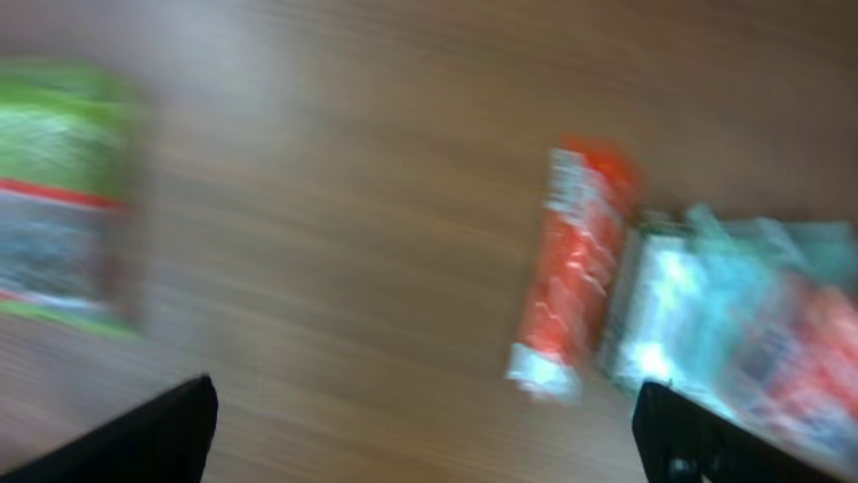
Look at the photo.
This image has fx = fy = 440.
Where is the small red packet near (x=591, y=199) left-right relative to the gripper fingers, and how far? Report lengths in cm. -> 9.4 cm to the right
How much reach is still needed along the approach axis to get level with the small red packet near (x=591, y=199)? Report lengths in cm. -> 16.3 cm
